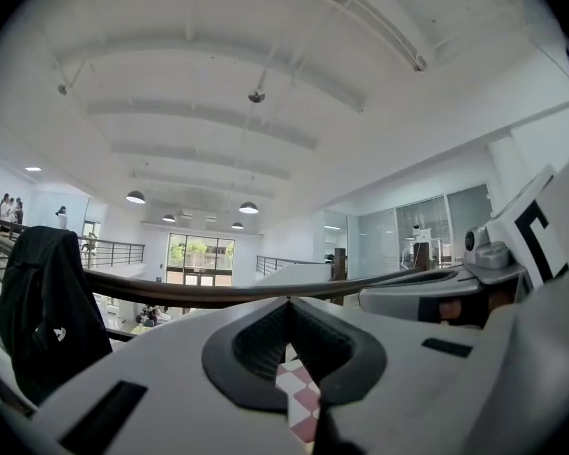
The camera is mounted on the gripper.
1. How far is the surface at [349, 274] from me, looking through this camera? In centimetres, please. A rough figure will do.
386 cm
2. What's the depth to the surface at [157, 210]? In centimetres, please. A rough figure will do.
530 cm
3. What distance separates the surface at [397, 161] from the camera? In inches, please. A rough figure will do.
61 in
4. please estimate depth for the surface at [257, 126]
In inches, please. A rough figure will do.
111 in
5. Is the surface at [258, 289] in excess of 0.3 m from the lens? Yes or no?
Yes
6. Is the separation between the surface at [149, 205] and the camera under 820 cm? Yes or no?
Yes
